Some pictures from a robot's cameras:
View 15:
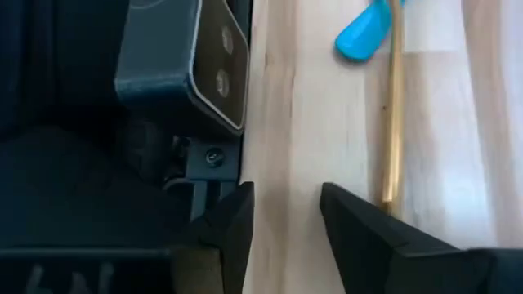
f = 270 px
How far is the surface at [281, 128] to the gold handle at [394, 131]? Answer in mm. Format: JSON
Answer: {"value_mm": 42}
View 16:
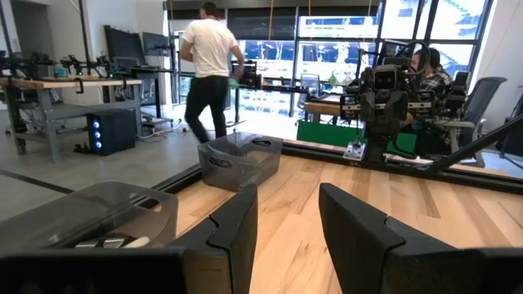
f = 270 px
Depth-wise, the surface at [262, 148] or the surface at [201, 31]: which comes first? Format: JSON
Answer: {"value": "surface at [262, 148]"}
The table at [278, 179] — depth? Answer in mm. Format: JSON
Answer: {"value_mm": 618}
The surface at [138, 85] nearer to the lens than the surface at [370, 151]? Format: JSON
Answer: {"value": false}
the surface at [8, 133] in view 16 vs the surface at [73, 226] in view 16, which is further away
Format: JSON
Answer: {"value": "surface at [8, 133] in view 16"}
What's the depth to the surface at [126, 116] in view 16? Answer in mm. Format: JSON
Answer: {"value_mm": 3166}
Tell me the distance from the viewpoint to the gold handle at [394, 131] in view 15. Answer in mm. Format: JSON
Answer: {"value_mm": 95}
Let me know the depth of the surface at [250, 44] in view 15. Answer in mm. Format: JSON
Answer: {"value_mm": 118}
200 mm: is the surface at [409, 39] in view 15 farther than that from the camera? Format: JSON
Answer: {"value": false}
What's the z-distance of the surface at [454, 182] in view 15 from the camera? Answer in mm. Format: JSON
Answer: {"value_mm": 91}
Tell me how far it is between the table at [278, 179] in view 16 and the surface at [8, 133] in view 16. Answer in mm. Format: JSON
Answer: {"value_mm": 4547}
